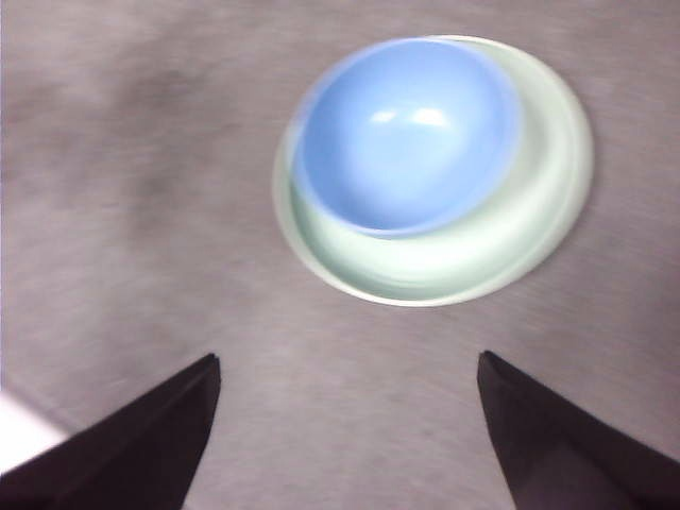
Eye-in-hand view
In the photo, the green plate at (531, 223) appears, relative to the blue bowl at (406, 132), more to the right.
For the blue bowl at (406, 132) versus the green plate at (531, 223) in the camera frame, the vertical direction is up.
